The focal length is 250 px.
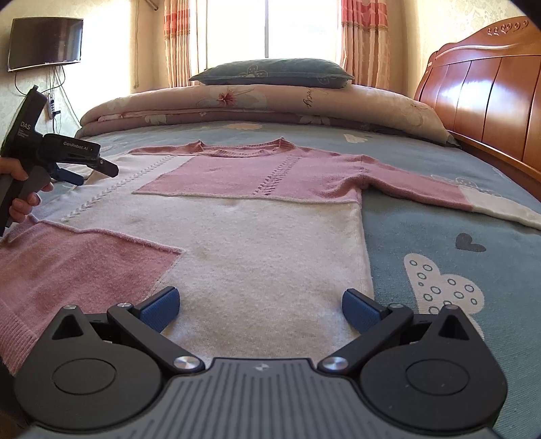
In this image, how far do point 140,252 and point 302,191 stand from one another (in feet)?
0.606

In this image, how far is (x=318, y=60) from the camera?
863 millimetres

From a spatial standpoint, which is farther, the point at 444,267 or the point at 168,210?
the point at 168,210

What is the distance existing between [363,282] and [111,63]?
2.730m

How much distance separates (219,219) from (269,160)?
0.693ft

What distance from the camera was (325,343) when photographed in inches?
4.79

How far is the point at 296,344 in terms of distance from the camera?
0.123 m

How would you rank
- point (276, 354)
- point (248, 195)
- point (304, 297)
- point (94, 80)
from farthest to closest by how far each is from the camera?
point (94, 80) → point (248, 195) → point (304, 297) → point (276, 354)

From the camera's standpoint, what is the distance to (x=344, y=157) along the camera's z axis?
16.45 inches

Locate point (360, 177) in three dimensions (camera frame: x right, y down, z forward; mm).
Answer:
(123, -68, 293)

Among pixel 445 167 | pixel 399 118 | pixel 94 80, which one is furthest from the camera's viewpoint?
pixel 94 80

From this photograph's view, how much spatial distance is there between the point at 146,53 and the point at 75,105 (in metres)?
1.185

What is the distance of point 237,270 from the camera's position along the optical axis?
0.173 metres

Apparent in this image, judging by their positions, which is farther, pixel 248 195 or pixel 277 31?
pixel 277 31

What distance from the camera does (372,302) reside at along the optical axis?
10.5cm

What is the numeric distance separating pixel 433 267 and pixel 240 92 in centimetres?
96.5

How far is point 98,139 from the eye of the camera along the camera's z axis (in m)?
0.850

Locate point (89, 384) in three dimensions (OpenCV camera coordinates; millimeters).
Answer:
(-41, 36, 40)

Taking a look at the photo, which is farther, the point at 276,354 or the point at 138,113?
the point at 138,113

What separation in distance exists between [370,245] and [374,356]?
15.9 centimetres

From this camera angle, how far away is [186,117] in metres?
1.013

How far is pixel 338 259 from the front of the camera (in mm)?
180

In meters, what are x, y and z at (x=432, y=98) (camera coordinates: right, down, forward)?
(0.966, -0.761, 1.031)
